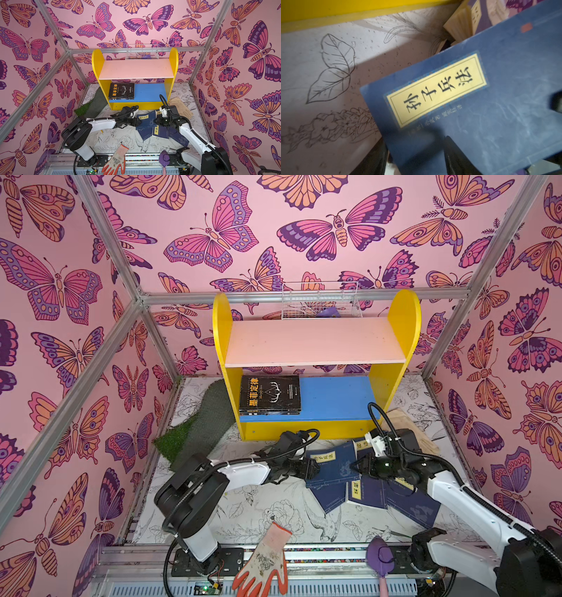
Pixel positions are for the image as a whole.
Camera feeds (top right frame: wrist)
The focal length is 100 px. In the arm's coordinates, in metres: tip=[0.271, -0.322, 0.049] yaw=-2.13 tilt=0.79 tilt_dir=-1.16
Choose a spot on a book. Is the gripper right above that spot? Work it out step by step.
Book: pixel (494, 106)
Where the gripper would land: (415, 142)
Offset right in the image ~ 0.065 m
Offset up in the image ~ 0.031 m
Image right, in the arm's axes = (cos(yaw), sin(yaw)) = (cos(-2.13), sin(-2.13)) = (-0.531, -0.848)
Image up, in the arm's axes = (-sin(yaw), cos(yaw)) = (0.848, -0.531)
Move = offset right * image right + offset up * image up = 0.065 * (-0.531, -0.848) + 0.031 * (0.848, -0.531) = (-0.008, -0.072) m
Goal = tip + move = (0.271, -0.322) + (-0.008, -0.072) = (0.263, -0.394) m
Length of the move = sqrt((-0.008)**2 + (-0.072)**2) = 0.072 m
Lined up (within 0.02 m)? 0.072 >= 0.02, so no
